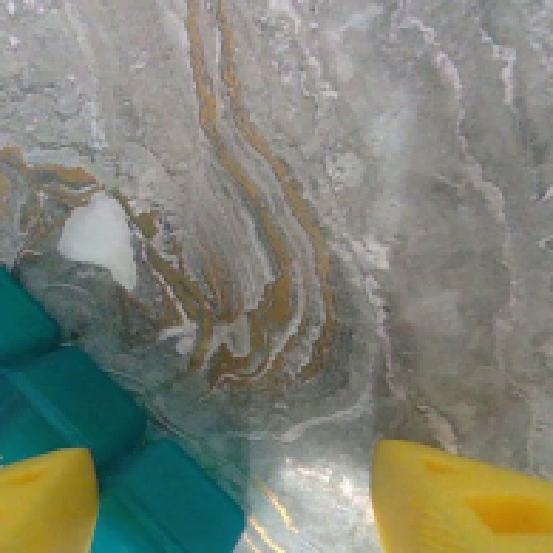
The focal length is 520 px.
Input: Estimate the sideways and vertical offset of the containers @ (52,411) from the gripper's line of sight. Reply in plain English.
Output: Move the gripper 3.4 cm to the left and 0.7 cm up.
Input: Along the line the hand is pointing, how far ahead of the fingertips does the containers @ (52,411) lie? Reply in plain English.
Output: About 0.7 cm.
